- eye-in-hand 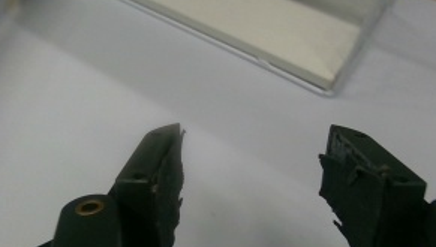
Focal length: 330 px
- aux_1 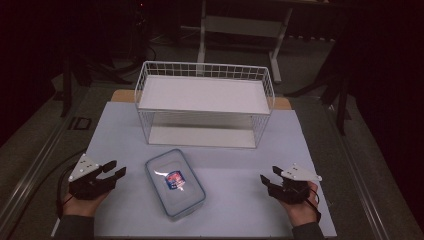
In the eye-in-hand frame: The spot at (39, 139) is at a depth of 206 millimeters.
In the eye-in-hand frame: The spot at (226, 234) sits 175 millimeters from the camera.
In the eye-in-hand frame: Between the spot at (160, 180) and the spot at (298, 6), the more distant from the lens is the spot at (298, 6).
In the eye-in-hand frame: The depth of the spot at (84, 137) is 210 millimeters.
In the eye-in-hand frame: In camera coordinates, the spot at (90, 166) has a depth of 196 millimeters.
